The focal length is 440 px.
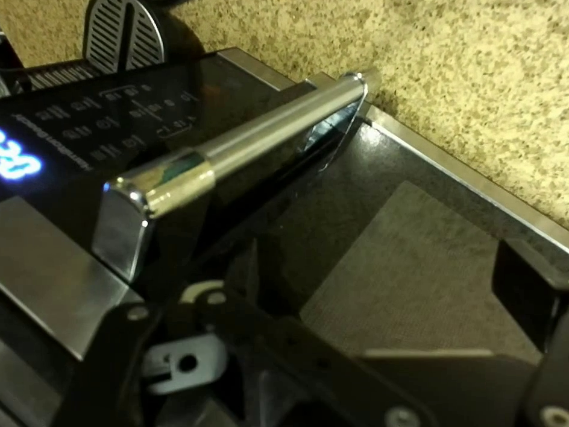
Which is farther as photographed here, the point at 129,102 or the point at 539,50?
the point at 539,50

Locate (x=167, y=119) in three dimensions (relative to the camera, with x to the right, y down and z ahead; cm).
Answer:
(-6.7, -5.4, 25.5)

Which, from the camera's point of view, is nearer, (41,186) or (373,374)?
(373,374)

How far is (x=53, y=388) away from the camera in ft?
0.42

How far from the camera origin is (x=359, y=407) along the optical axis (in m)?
0.07

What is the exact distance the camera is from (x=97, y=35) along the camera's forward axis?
0.39 metres

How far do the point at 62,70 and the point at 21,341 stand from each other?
12.55 inches

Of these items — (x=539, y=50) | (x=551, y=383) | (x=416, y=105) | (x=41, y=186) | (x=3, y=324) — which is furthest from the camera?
(x=416, y=105)

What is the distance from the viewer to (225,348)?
0.364 feet

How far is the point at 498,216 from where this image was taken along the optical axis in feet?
1.01

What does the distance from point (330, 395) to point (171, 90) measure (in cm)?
24.5

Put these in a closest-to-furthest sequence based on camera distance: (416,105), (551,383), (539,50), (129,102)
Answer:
(551,383)
(129,102)
(539,50)
(416,105)

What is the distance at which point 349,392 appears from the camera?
0.07m

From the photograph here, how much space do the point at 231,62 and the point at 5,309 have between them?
9.94 inches

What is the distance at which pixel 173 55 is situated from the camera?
372mm

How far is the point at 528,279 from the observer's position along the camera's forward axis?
5.35 inches

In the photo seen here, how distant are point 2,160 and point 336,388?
180 mm

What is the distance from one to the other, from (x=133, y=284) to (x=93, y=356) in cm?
6.8

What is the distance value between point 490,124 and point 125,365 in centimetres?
30.2

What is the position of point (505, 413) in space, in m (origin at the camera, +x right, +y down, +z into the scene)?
(0.041, 0.037, 0.080)

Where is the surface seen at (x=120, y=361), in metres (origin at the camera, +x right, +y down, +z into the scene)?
(-0.034, 0.030, 0.092)

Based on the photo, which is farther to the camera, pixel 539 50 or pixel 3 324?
pixel 539 50

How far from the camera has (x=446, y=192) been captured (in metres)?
0.31
